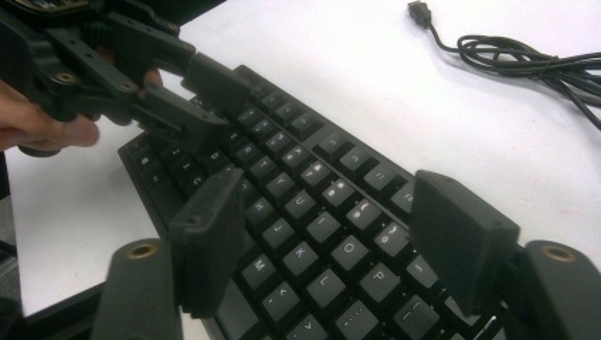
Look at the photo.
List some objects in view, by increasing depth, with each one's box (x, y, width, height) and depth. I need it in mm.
1. black keyboard: [119, 67, 383, 273]; 149 mm
2. black USB cable: [408, 1, 193, 129]; 189 mm

